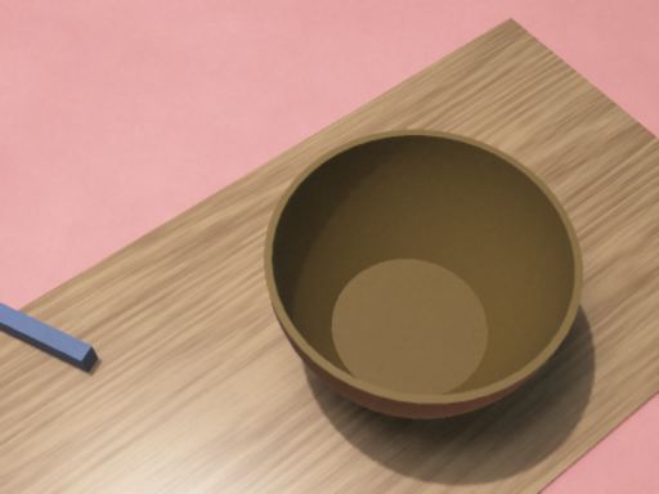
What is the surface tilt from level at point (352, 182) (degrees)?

76

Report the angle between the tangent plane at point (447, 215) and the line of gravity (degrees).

25

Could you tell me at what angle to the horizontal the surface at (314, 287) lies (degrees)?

61

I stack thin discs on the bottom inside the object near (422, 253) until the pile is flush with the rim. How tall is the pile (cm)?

6.6

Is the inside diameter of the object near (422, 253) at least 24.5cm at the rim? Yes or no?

No

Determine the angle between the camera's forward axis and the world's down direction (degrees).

32

